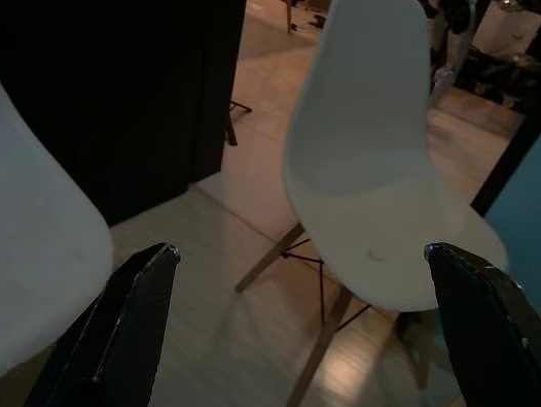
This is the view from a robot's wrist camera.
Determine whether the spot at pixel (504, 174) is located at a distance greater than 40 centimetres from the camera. yes
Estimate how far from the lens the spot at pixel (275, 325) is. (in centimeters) 101.1
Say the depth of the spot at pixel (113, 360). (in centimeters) 7.1
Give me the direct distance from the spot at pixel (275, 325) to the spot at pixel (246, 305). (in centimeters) 8.8
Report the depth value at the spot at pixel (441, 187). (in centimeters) 86.6
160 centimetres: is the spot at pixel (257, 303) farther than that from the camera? no
